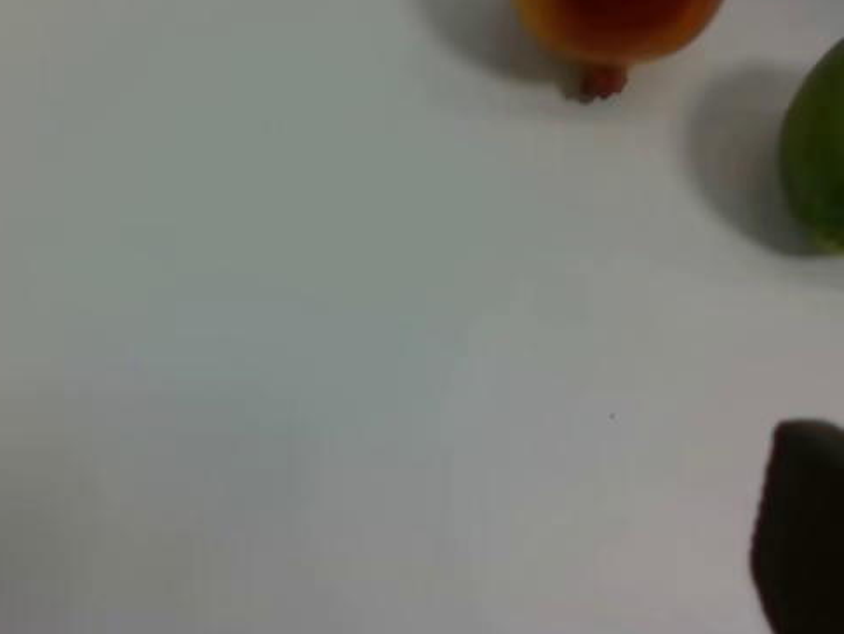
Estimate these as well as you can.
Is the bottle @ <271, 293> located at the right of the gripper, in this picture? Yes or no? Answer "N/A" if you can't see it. N/A
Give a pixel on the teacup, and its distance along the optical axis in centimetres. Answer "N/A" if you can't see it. N/A
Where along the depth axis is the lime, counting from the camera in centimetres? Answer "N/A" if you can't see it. about 35.8 cm
